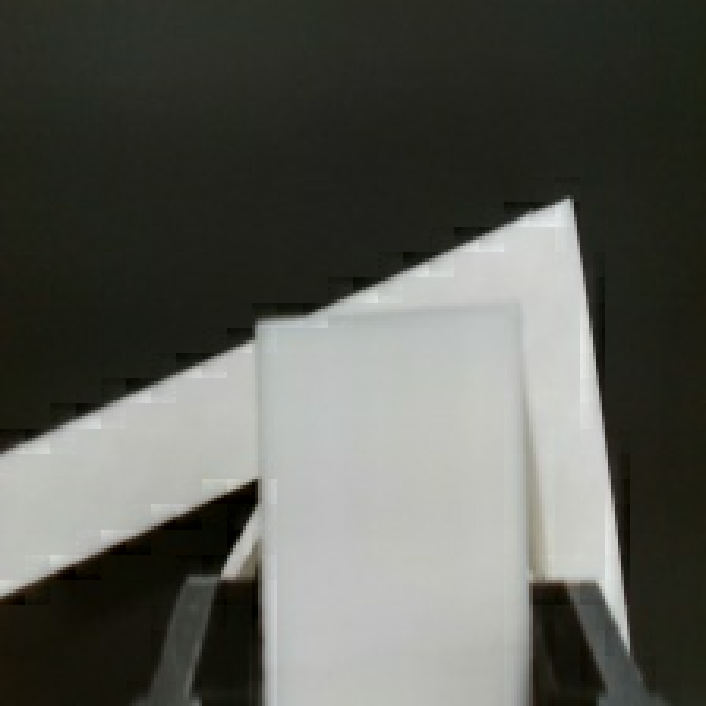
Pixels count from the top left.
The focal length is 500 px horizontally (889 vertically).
From the spot at column 603, row 568, how far is the spot at column 127, row 33? In inches, please.
Answer:
6.7in
Is the camera more than 5in away from the spot at column 99, row 559? (yes/no)
Answer:
Yes
How far off is the spot at column 247, row 171 from whoever took this picture? In inches, please.
Answer:
6.3in
